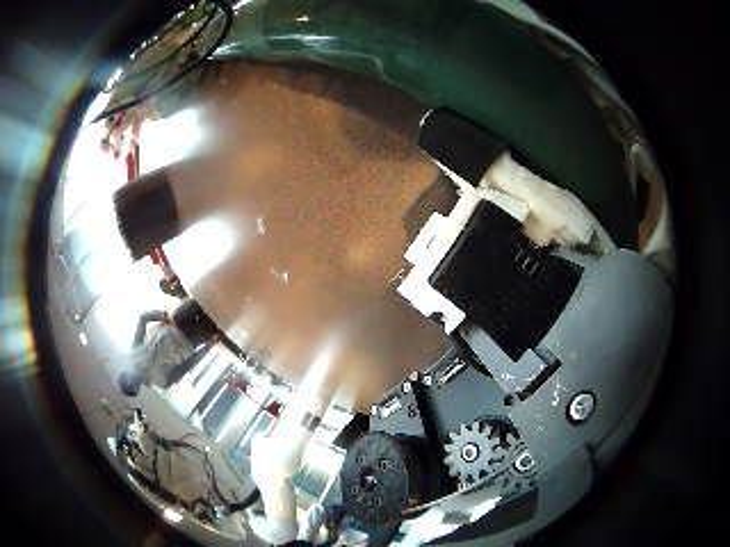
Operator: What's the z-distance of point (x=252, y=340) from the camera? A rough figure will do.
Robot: 274 millimetres from the camera.
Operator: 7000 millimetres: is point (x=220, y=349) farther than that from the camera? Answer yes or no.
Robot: No.
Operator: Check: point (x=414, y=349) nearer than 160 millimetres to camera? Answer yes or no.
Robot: Yes.
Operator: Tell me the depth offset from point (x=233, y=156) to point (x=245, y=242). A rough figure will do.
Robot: Point (x=245, y=242) is 39 millimetres farther back.
